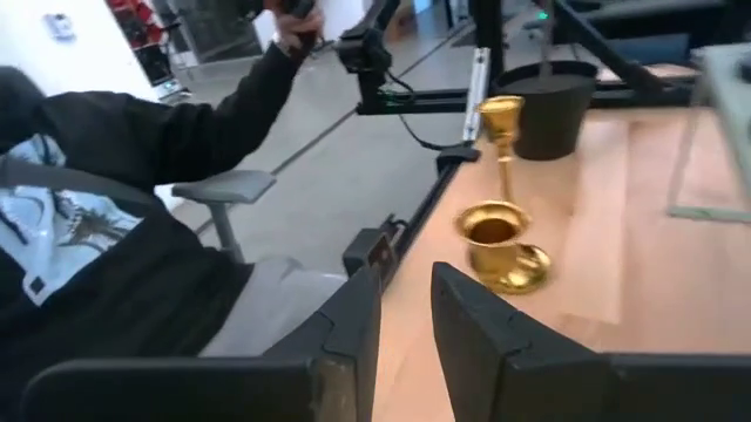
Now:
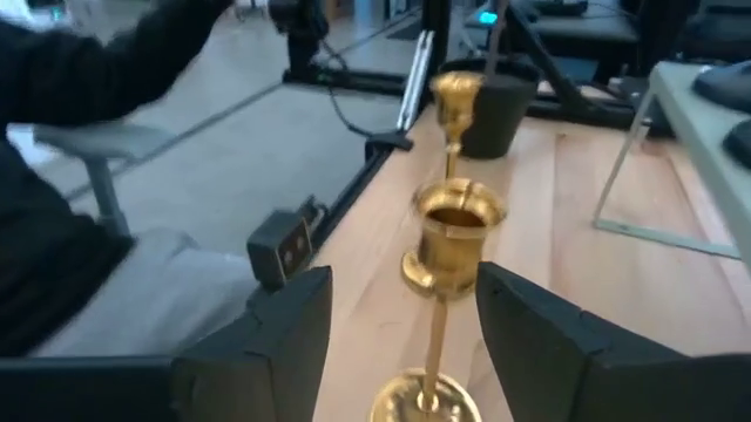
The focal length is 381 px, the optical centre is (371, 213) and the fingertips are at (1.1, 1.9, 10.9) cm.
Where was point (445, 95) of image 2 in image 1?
[490, 117]
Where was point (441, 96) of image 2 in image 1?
[488, 118]
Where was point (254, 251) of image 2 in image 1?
[348, 264]
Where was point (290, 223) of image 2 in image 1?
[374, 239]
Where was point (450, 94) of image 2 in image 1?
[494, 115]
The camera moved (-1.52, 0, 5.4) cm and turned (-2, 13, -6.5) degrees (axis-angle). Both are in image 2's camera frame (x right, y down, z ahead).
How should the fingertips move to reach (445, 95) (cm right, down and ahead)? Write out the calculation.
Same point in image 1: (490, 117)
Lens distortion: small
Without the rotation = (490, 117) rotated by (2, -13, 6.5) degrees = (411, 116)
Disparity in x = 411 - 445 = -34 px
Pixels from centre = 411 - 371 = 40 px
Depth = (focal length · move right - pixels from centre · move ahead) / disparity = (381 · (-1.52) - 40 · 5.4) / (-34) = (-579.12 - 216) / (-34) = -795.12 / (-34) = 23.4 cm
Right of the camera = (x - centre x) · depth / focal length = (445 - 371) · 23.4 / 381 = 4.5 cm
Down from the camera = (y - centre y) · depth / focal length = (95 - 213) · 23.4 / 381 = -7.2 cm
Offset = (right, down, depth) - fingertips = (4.5, -7.2, 23.4) - (1.1, 1.9, 10.9) = (3.4, -9.1, 12.5) cm
Is that point where the fingertips would close? no
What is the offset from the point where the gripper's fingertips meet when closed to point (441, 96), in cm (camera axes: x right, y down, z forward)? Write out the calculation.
Same point in image 1: (488, 118)
Lens distortion: small
Without the rotation = (488, 118) rotated by (2, -13, 6.5) degrees = (409, 117)
Disparity in x = 409 - 441 = -32 px
Pixels from centre = 409 - 371 = 38 px
Depth = (focal length · move right - pixels from centre · move ahead) / disparity = (381 · (-1.52) - 38 · 5.4) / (-32) = (-579.12 - 205.2) / (-32) = -784.32 / (-32) = 24.5 cm
Right of the camera = (x - centre x) · depth / focal length = (441 - 371) · 24.5 / 381 = 4.5 cm
Down from the camera = (y - centre y) · depth / focal length = (96 - 213) · 24.5 / 381 = -7.5 cm
Offset = (right, down, depth) - fingertips = (4.5, -7.5, 24.5) - (1.1, 1.9, 10.9) = (3.4, -9.4, 13.6) cm
Is that point where the fingertips would close? no
